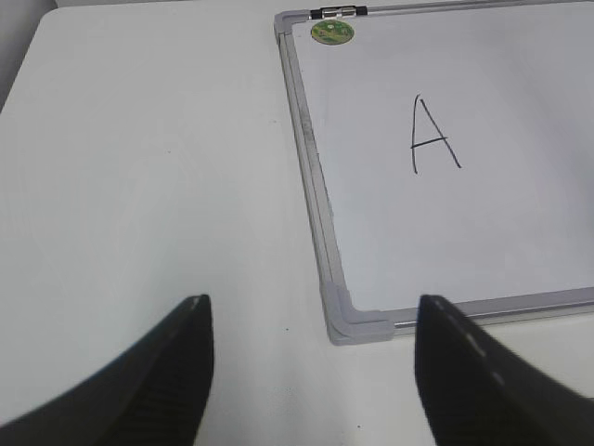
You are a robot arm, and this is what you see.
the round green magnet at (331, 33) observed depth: 51 cm
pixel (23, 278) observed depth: 34 cm
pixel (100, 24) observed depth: 52 cm
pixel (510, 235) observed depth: 36 cm
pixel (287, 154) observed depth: 41 cm
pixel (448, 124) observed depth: 43 cm
